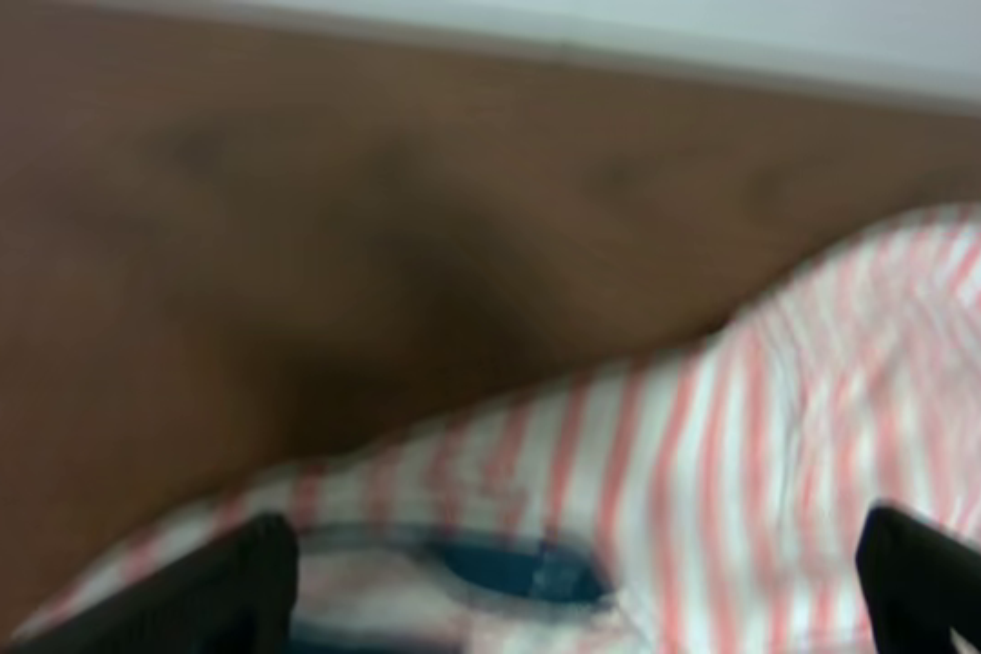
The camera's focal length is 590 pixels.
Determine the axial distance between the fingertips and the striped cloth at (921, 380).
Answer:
Around 0.193 meters to go.
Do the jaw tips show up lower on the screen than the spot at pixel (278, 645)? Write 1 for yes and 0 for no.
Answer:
0.
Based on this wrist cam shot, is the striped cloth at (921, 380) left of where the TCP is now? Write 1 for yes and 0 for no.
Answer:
0
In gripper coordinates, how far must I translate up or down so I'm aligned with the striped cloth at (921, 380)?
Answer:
You'd move 0.088 meters down.
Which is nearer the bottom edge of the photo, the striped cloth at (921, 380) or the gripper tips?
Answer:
The gripper tips are nearer the bottom of the photo than the striped cloth at (921, 380).
